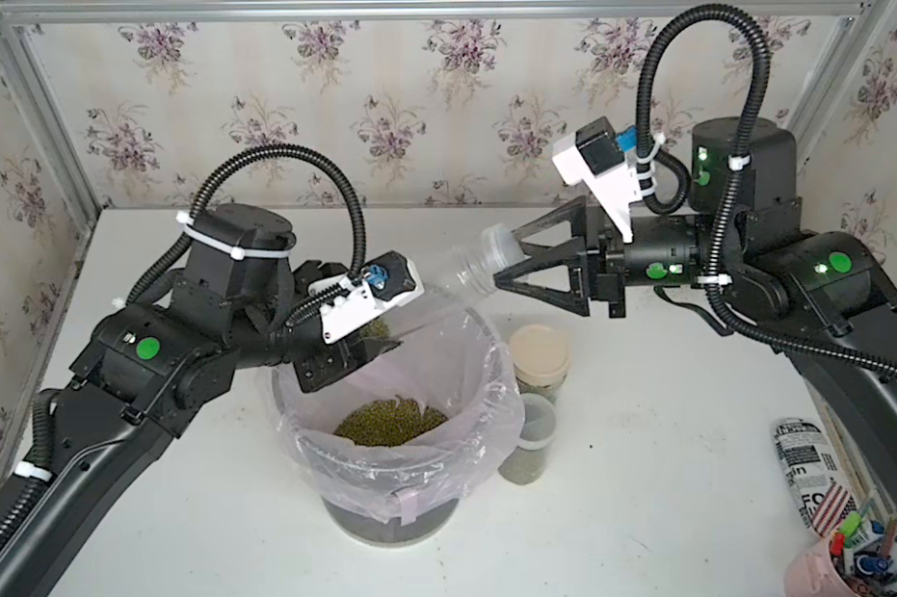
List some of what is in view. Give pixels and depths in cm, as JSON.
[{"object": "open clear jar", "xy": [524, 466], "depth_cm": 90.3}, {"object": "jar with beige lid", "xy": [541, 364], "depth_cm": 85.6}, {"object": "mesh bin with plastic bag", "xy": [392, 445], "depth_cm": 66.1}, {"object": "mung beans in bin", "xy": [385, 423], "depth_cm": 93.3}, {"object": "pink pen holder cup", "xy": [814, 583], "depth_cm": 76.3}]
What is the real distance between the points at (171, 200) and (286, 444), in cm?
71.6
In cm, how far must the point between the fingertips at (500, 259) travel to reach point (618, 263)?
11.1
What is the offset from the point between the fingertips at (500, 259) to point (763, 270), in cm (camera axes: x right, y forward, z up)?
16.4, -12.6, -1.0
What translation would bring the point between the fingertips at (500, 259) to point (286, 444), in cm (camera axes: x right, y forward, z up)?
-19.5, 6.2, -17.5
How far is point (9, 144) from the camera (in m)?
1.052
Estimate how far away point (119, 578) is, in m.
1.308
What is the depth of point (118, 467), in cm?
50.7
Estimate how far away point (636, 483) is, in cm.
91.8
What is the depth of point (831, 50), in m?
1.039
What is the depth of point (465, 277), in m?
0.592
